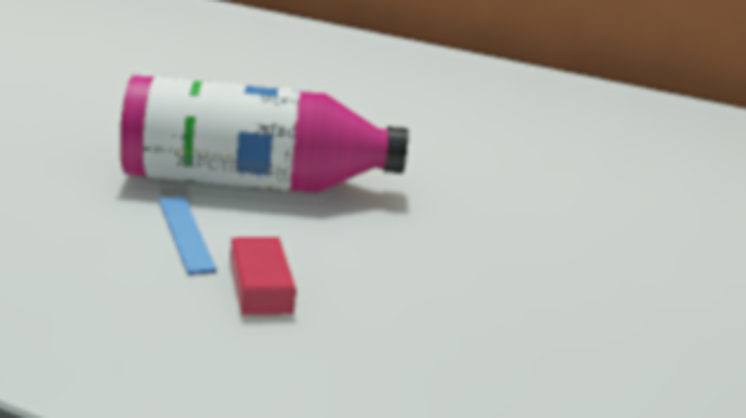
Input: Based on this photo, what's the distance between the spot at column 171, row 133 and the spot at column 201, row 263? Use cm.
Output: 9.6 cm
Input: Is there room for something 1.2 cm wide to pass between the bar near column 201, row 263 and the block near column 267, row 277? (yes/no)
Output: no
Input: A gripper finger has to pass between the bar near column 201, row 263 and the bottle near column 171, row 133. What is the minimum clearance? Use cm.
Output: 1.5 cm
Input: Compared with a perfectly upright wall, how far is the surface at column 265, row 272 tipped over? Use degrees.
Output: 90°
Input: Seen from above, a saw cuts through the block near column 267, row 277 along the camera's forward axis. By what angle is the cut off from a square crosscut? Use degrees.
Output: 76°
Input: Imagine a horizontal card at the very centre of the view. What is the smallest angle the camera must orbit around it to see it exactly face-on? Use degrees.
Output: 64°
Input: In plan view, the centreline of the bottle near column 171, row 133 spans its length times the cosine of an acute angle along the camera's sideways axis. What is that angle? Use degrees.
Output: 2°
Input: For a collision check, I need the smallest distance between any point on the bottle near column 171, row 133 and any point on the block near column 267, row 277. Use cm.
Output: 6.8 cm
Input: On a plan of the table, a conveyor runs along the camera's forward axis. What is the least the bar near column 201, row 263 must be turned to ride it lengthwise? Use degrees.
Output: 25°
